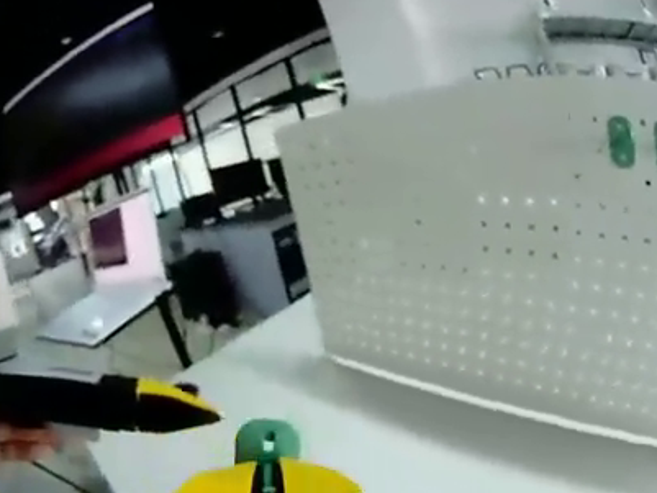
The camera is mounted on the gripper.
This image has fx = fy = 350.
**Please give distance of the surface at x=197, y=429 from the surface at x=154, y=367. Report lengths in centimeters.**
210.3 centimeters

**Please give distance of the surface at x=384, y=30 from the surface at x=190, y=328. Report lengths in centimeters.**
298.4 centimeters

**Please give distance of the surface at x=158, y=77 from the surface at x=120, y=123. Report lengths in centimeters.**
13.1 centimeters

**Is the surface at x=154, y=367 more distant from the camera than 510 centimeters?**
no

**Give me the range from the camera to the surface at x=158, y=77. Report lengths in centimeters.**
58.8 centimeters

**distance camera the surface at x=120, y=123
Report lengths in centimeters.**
61.5 centimeters

